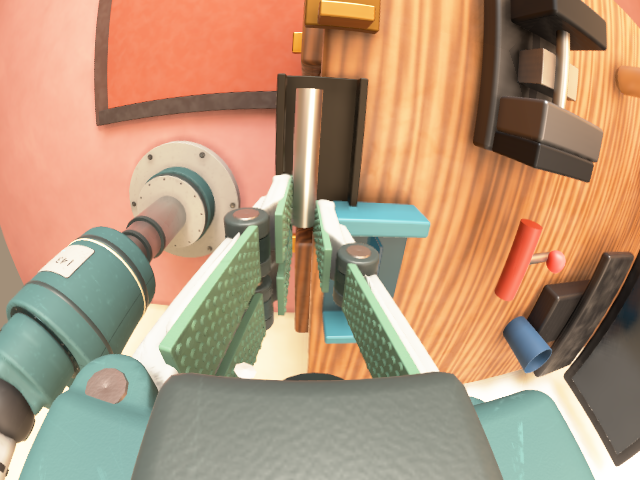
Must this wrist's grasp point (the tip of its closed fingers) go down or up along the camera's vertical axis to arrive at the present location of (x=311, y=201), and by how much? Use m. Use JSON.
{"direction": "up", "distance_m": 0.019}

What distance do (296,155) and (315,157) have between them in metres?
0.01

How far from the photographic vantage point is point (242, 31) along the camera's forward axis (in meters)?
0.84

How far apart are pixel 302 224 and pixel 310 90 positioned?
0.08 m

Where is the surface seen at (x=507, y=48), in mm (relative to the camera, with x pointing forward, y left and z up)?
(249, -247, 252)

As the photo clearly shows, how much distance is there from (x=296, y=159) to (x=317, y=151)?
14mm

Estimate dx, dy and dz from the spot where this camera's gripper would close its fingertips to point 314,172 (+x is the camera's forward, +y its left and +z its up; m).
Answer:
(-0.006, -0.007, 0.036)

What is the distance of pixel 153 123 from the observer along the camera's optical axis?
3.296 ft

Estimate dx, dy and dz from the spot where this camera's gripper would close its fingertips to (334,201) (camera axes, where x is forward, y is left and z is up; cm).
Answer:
(19.1, -3.0, 4.5)

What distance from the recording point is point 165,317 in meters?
0.07

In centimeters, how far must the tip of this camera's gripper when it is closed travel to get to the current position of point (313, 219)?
1.4

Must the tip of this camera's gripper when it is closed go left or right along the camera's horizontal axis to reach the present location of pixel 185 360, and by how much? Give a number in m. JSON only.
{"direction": "left", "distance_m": 0.021}

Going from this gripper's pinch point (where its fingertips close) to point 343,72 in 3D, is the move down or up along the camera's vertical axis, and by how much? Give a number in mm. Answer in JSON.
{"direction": "up", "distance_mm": 202}

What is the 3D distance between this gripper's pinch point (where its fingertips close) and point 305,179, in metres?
0.03

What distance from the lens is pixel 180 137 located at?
41.29 inches

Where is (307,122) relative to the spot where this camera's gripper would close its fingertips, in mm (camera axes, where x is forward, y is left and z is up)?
(-23, -3, 62)

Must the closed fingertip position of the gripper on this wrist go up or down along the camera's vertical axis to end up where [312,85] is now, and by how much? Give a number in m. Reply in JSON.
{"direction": "up", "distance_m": 0.180}

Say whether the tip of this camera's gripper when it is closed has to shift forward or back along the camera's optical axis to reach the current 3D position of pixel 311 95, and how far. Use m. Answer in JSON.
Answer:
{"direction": "back", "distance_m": 0.031}

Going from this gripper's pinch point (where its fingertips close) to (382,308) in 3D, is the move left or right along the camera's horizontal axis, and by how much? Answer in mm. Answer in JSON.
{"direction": "right", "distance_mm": 32}

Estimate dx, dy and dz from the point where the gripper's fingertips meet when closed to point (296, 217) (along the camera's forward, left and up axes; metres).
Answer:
(0.006, 0.005, 0.009)
